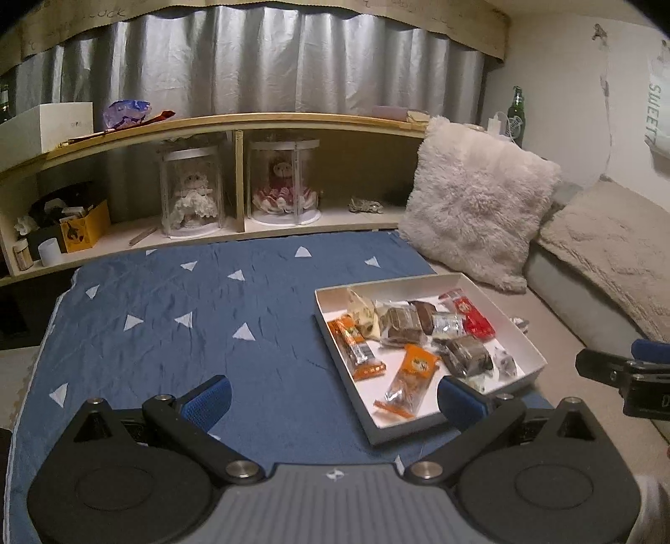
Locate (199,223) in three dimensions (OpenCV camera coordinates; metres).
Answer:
(-0.331, -0.201, 0.699)

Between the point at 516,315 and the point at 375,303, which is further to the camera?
the point at 516,315

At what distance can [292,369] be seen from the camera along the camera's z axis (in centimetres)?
44.5

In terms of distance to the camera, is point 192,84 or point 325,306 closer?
point 325,306

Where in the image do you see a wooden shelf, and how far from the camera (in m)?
(234, 168), 0.628 m

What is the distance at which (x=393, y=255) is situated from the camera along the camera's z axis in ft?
2.32

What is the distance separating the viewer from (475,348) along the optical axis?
0.45 m

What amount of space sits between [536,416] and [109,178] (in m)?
1.09

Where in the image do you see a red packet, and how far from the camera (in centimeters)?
[471,316], 53.1 centimeters

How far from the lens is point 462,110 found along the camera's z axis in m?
0.99

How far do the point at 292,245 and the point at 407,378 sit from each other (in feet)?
1.39

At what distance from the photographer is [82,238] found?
0.61 meters

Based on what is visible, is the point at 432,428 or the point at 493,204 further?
the point at 493,204

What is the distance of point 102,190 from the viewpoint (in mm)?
734

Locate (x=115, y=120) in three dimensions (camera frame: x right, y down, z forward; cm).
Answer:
(-50.0, -42.3, 48.8)

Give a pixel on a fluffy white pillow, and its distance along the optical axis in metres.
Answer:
[473, 214], 0.641 metres

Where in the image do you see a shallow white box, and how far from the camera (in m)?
(335, 296), 0.540 m

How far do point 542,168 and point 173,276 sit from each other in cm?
86.2

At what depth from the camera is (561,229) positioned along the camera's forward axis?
1.934ft

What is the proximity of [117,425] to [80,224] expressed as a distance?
2.716ft

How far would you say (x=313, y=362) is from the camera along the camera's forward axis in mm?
461
